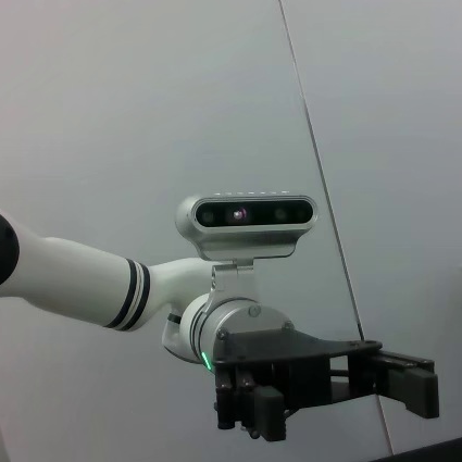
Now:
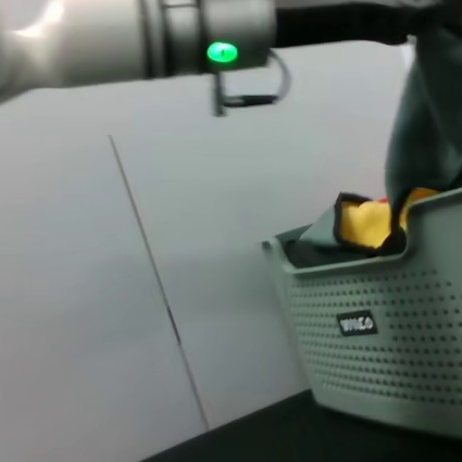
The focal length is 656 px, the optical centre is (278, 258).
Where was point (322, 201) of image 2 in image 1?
out of view
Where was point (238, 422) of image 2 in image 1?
[425, 451]
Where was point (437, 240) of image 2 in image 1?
out of view
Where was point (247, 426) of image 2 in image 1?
[434, 459]
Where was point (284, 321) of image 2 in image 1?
out of view
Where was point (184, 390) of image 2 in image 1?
[369, 409]
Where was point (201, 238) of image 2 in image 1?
[399, 252]
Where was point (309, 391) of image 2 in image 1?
out of view
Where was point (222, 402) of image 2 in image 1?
[408, 427]
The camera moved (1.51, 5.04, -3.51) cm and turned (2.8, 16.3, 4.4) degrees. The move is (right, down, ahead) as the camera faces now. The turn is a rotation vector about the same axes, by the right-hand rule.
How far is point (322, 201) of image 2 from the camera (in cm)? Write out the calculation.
Same point in image 1: out of view, so can't triangulate
Estimated depth ≈ 82.1 cm
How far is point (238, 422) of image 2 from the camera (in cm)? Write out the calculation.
Same point in image 1: (425, 451)
Lens distortion: small
Without the rotation = (425, 451) rotated by (-2.8, -16.3, -4.4) degrees = (252, 476)
Disparity in y = 476 - 422 = 54 px
Pixels from centre = 476 - 258 = 218 px
Depth = (focal length · move down - pixels from centre · move ahead) / disparity = (656 · 5.04 - 218 · (-3.51)) / 54 = (3306.24 - (-765.18)) / 54 = 4071.42 / 54 = 75.4 cm
